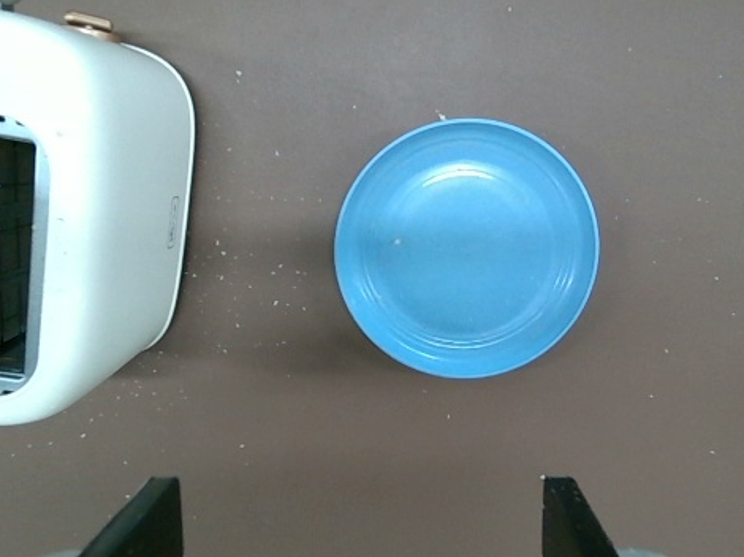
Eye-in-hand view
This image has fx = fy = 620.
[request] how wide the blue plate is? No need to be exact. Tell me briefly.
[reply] In reality, the blue plate is 0.20m wide.
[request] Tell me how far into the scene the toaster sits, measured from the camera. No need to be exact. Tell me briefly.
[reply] The depth at the toaster is 0.30m.
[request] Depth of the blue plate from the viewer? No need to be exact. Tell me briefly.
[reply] The blue plate is at a depth of 0.48m.
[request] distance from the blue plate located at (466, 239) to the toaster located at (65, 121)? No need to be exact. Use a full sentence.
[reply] A string stretched from the blue plate located at (466, 239) to the toaster located at (65, 121) would measure 0.28m.
